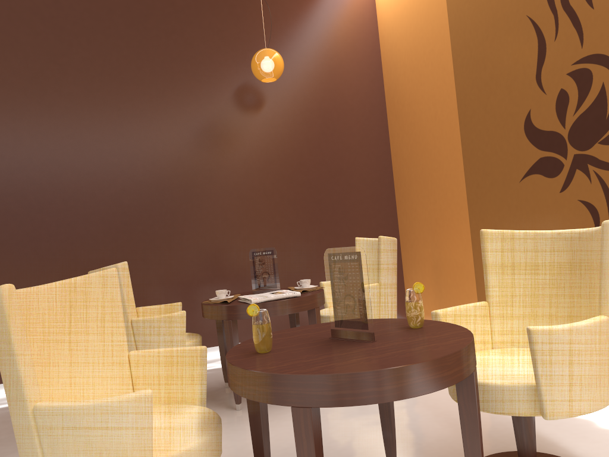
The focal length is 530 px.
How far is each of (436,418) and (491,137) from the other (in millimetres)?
1909

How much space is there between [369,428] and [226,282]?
2.59 meters

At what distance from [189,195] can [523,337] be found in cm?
348

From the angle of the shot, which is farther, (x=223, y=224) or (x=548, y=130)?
(x=223, y=224)

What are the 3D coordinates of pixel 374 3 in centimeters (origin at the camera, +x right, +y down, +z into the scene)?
(74, -237, 558)

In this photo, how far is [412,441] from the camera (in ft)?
8.62

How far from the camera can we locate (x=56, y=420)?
145 cm

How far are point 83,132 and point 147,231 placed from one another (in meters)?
1.05

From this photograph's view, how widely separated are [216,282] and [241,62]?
2.19 m

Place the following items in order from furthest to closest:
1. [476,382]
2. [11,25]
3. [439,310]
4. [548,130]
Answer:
[11,25] > [548,130] > [439,310] > [476,382]

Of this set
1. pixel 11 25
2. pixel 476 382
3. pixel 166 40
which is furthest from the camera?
pixel 166 40

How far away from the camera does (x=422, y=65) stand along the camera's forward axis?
181 inches

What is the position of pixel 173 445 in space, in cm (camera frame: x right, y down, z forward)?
(-40, 67, 163)

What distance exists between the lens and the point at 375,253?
14.4ft

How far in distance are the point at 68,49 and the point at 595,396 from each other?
4.82 metres

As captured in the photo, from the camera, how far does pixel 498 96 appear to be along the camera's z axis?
350 cm

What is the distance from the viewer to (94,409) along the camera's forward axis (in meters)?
1.44

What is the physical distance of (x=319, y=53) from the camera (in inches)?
214

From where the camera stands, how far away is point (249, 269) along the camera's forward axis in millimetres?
5194

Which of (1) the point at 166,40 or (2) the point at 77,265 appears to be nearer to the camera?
(2) the point at 77,265

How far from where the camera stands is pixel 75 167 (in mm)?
4726

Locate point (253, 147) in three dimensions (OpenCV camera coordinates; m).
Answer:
(-0.51, -0.81, 5.25)

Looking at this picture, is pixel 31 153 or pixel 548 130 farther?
pixel 31 153
